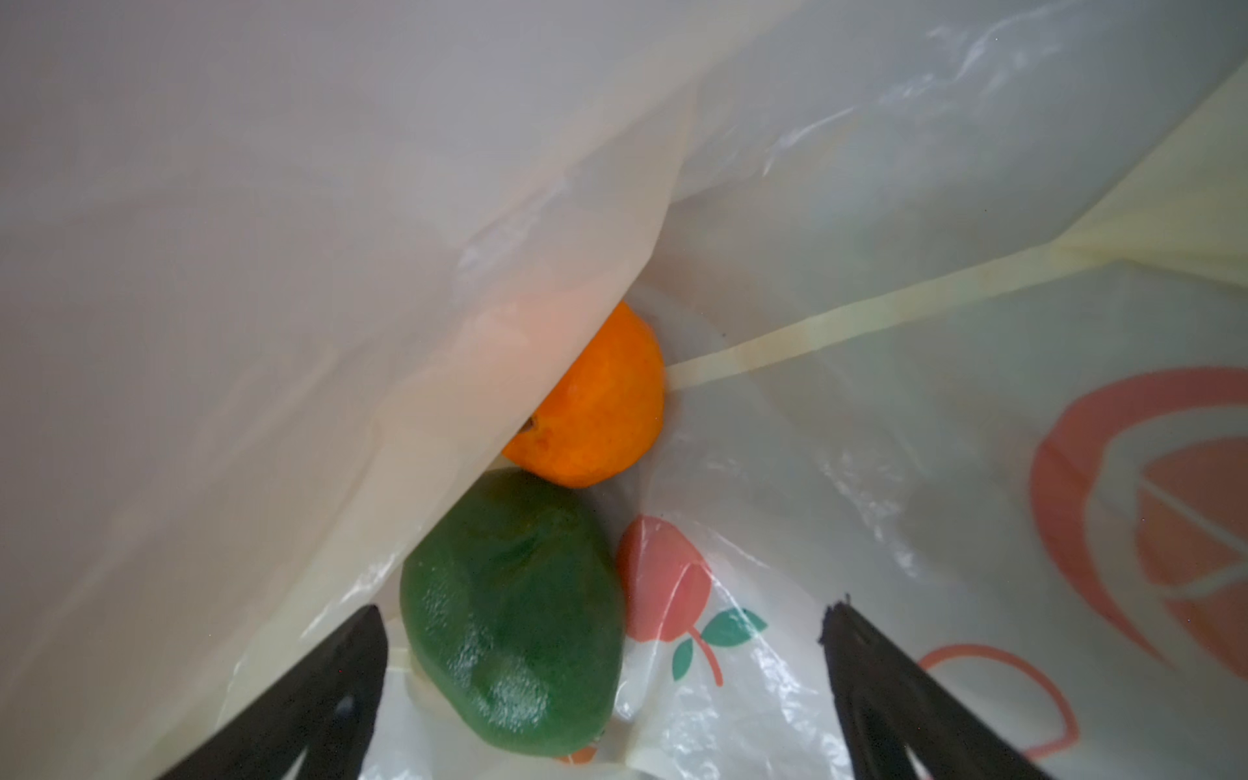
[request] Can I get the width of the orange at column 593, row 398?
[reply] 3.6 cm.
[request] Okay, and how long is the orange at column 593, row 398?
[reply] 5.4 cm.
[request] Looking at this photo, what's the depth of the glossy green fruit at column 514, row 608?
[reply] 13.7 cm.
[request] Need depth of the orange at column 593, row 398 from the camera.
[reply] 13.0 cm.
